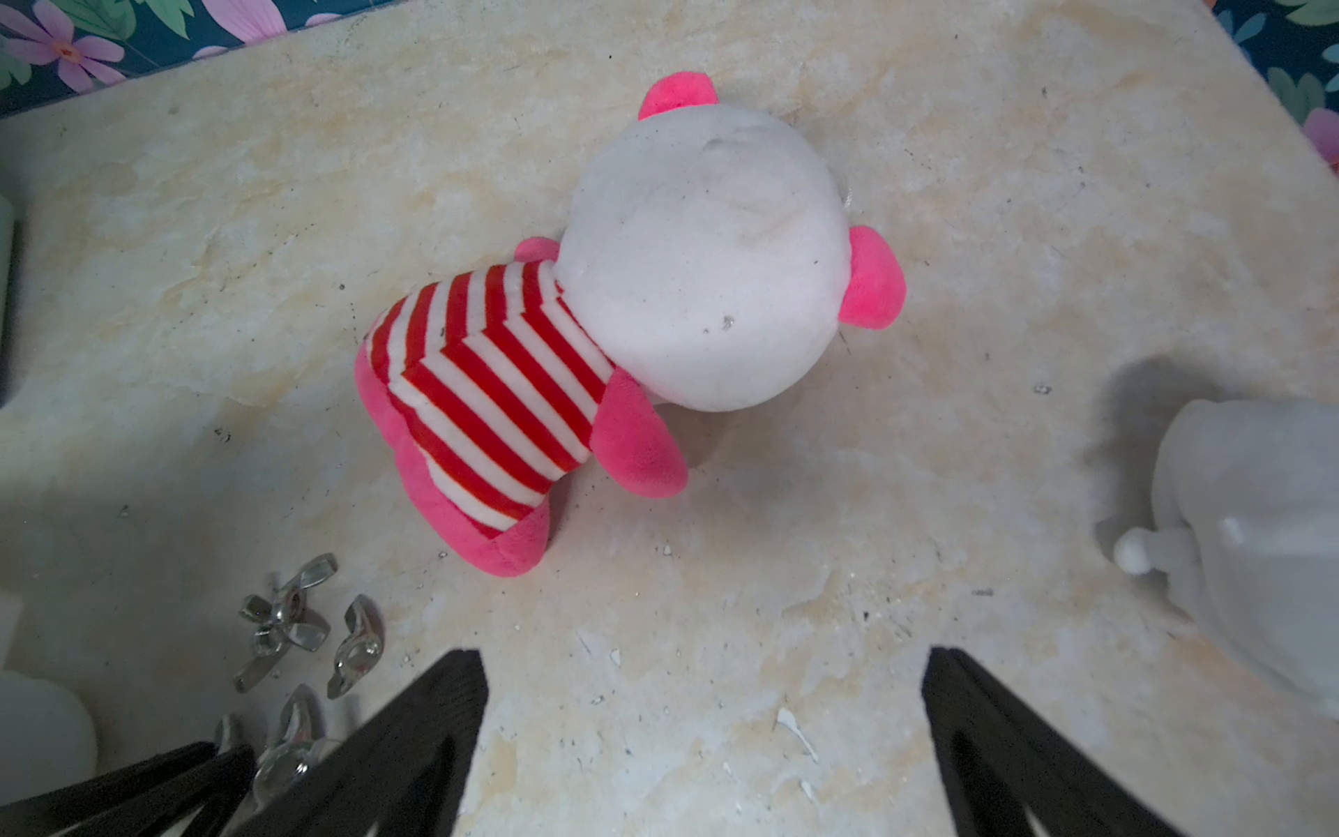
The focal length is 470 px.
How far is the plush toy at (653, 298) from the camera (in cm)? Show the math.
Real span ≈ 17.3 cm
Edge pixels: (409, 494), (824, 163)
Apparent span = sqrt((824 - 409)^2 + (494 - 163)^2) = 531 px
Distance from the camera = focal length * real span / apparent span = 470 * 17.3 / 531 = 15.3 cm
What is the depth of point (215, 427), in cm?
23.6
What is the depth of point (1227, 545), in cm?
14.5
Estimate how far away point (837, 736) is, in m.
0.175
